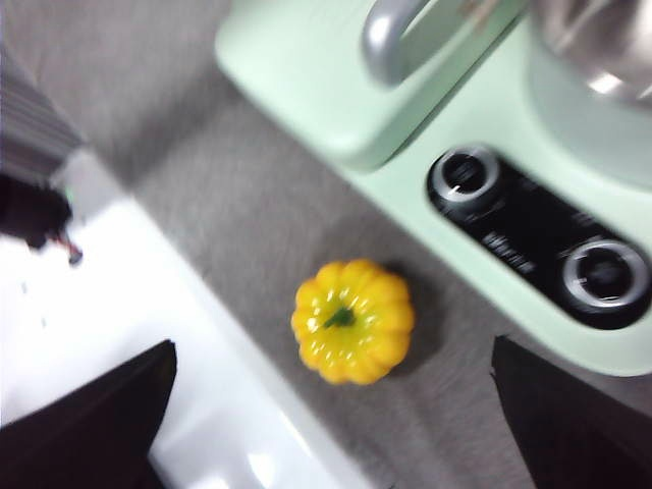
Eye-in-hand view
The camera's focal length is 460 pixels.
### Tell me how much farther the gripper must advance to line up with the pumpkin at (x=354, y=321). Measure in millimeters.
141 millimeters.

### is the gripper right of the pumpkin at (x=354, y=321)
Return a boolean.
False

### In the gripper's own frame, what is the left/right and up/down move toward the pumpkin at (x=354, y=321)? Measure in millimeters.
Right 12 millimeters / down 75 millimeters.

